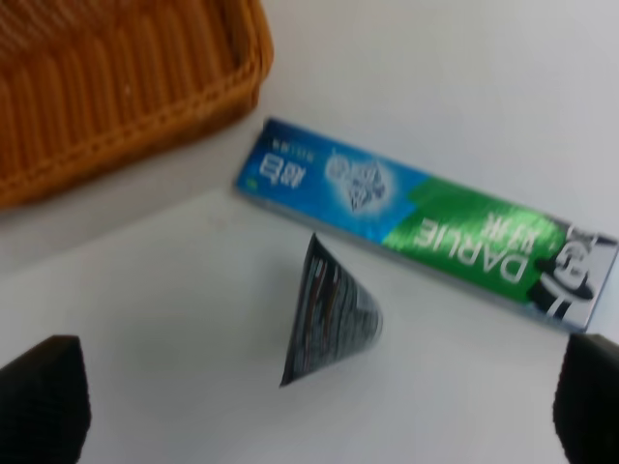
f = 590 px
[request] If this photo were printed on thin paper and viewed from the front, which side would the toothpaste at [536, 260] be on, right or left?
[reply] right
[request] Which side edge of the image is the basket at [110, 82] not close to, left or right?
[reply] right
